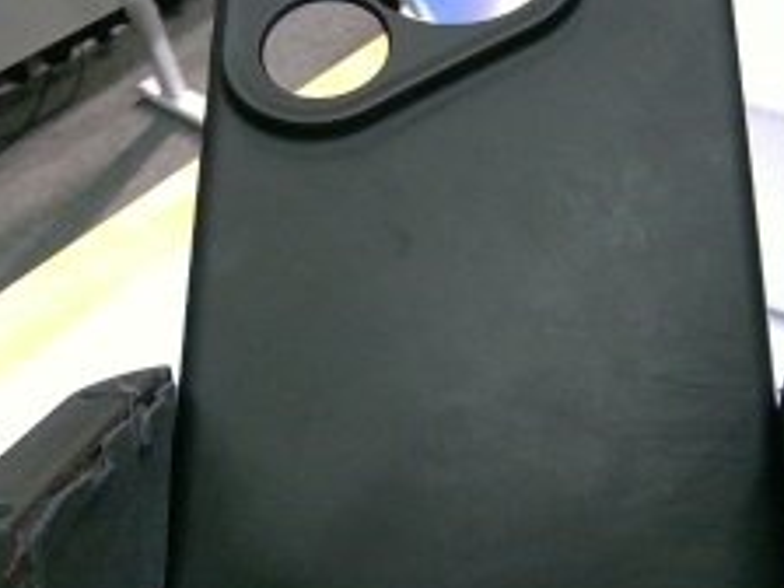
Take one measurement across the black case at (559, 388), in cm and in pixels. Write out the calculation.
Actual size ≈ 6.9 cm
Endpoints: (183, 388), (771, 388)
Apparent size = 771 - 183 = 588 px
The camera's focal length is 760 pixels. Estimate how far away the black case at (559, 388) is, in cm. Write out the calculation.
Distance from the camera = focal length · actual size / apparent size = 760 · 6.9 / 588 = 8.9 cm
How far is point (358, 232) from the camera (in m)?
0.092
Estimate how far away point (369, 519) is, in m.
0.088
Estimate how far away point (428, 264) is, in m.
0.092
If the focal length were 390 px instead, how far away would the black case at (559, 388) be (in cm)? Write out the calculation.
Distance from the camera = focal length · actual size / apparent size = 390 · 6.9 / 588 = 4.6 cm
